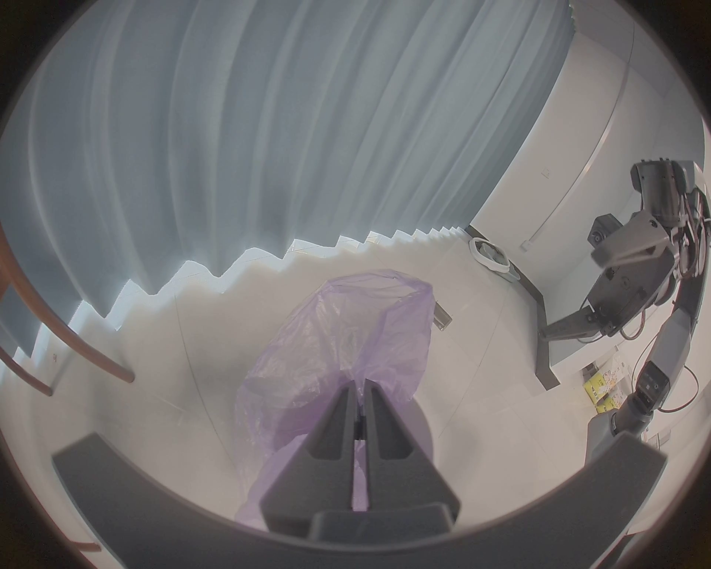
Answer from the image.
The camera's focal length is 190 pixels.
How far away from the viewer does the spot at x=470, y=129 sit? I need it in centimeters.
about 69.9 cm
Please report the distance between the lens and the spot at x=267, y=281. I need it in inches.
about 23.5 in
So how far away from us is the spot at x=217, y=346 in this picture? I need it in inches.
about 16.1 in
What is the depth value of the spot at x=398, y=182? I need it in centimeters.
about 75.5 cm
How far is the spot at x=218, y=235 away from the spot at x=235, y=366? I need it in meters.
about 0.327 m
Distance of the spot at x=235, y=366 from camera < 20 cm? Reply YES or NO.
NO
